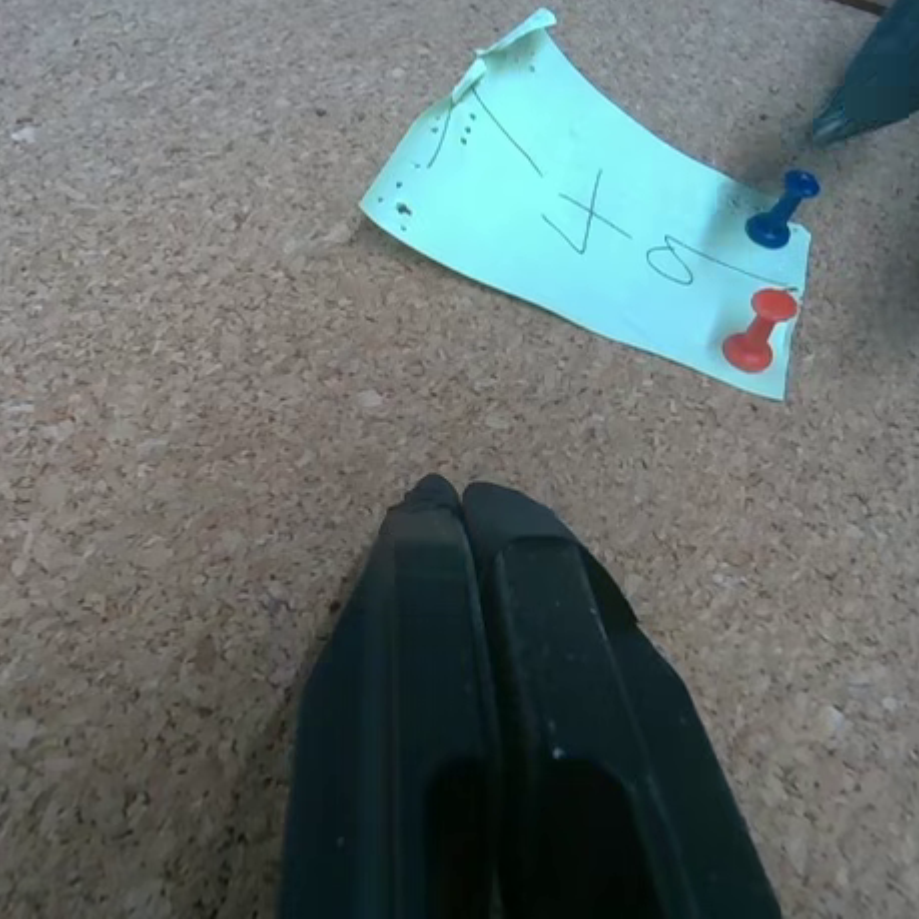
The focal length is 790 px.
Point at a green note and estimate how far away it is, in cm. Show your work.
Location: (589, 209)
Edge pixels: (439, 102), (792, 348)
Apparent size = sqrt((792 - 439)**2 + (348 - 102)**2) = 430 px
Real size ~ 7.4 cm
Depth = focal length * real size / apparent size = 790 * 7.4 / 430 = 13.6 cm
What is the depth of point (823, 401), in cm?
12.7
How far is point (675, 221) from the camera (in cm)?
14.8
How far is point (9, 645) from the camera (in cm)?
9.2
